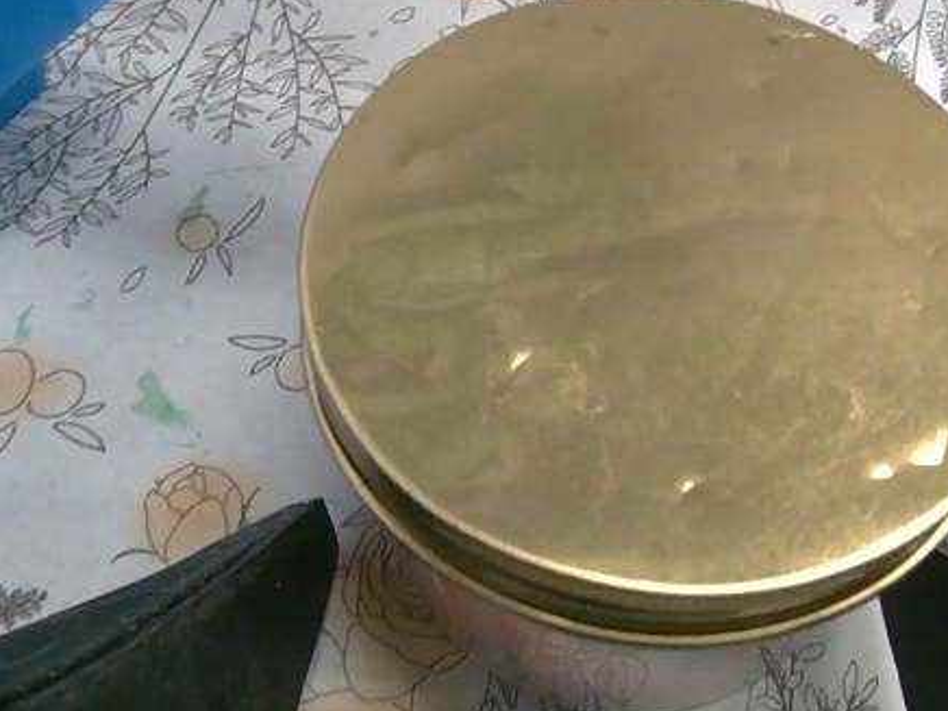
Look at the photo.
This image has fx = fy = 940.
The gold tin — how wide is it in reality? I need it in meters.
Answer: Roughly 0.081 m
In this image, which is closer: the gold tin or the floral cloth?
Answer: The gold tin
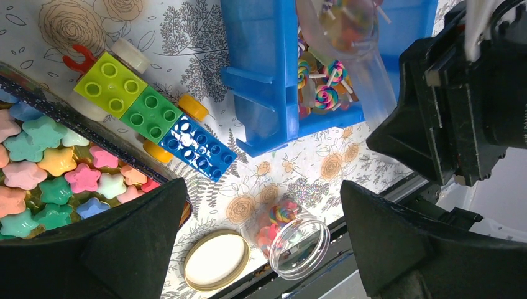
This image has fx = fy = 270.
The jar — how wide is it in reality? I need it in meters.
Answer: Roughly 0.098 m
